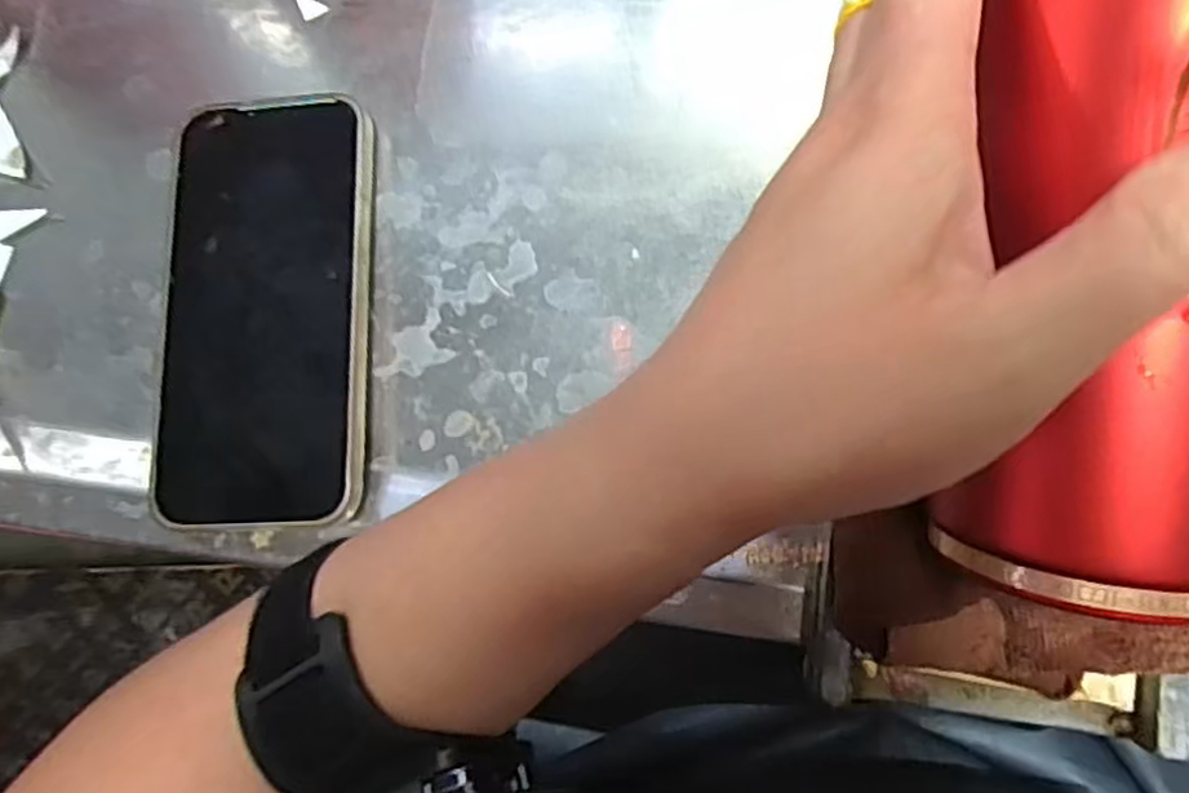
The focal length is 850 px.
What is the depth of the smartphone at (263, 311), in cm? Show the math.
Edges: (269, 104), (258, 525)
Real size across the line of sight ~ 15.1 cm
Size in the image = sqrt((269 - 258)**2 + (525 - 104)**2) = 421 px
Depth = focal length * real size / size in the image = 850 * 15.1 / 421 = 30.5 cm
